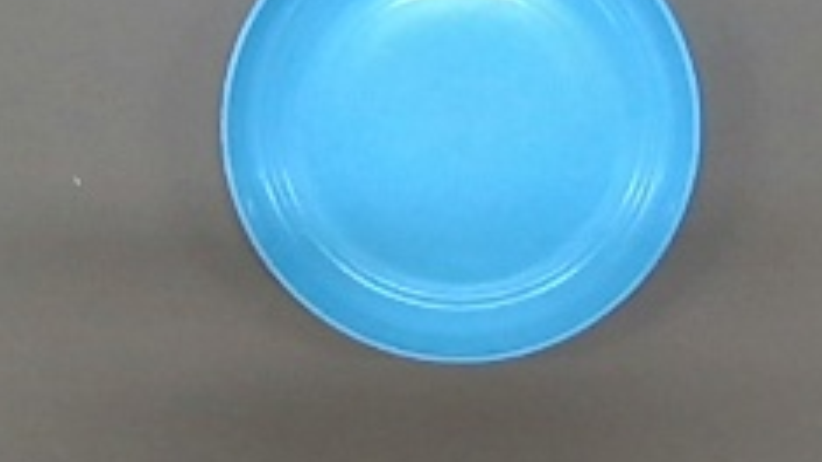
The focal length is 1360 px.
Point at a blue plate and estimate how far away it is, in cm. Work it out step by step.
Position in the image: (463, 103)
Edges: (222, 126), (697, 126)
Size in the image = 697 - 222 = 475 px
Real size ~ 19.6 cm
Depth = focal length * real size / size in the image = 1360 * 19.6 / 475 = 56.1 cm
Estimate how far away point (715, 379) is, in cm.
59.9
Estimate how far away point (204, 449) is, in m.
0.607
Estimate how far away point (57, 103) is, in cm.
58.2
